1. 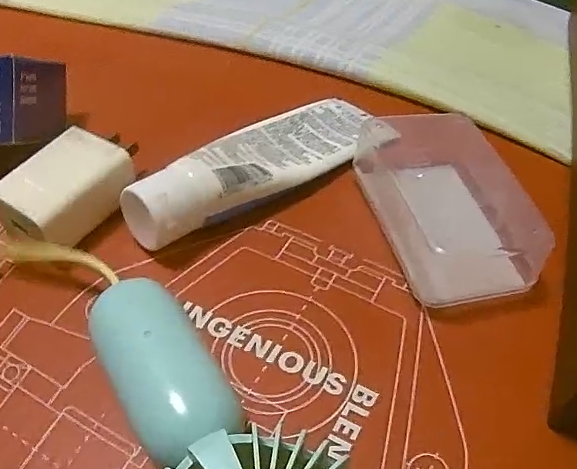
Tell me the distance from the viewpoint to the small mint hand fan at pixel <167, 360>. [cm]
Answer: Its depth is about 16.0 cm.
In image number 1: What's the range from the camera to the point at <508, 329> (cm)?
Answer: The point at <508, 329> sits about 21.2 cm away.
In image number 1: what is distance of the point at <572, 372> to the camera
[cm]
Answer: It's 17.8 cm away.
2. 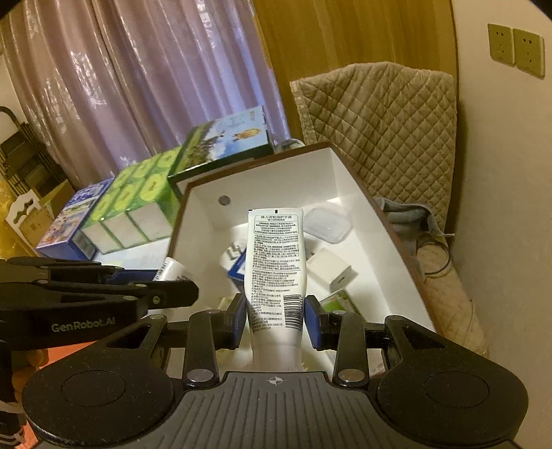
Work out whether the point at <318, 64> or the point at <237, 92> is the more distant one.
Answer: The point at <237, 92> is further away.
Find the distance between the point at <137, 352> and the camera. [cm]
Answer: It's about 6.1 cm away.
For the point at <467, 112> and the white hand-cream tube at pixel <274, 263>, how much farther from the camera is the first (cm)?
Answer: That's about 33.0 cm.
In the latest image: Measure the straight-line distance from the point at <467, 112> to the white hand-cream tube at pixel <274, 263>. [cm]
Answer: Best guess: 71.7 cm.
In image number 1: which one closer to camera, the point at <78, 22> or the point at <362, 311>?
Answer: The point at <362, 311> is nearer the lens.
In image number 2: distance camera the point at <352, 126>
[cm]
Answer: 53.9 cm, roughly.
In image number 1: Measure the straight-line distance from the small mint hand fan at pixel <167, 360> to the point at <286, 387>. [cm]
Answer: approx 4.9 cm
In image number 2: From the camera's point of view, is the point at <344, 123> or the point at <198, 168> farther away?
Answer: The point at <344, 123>.
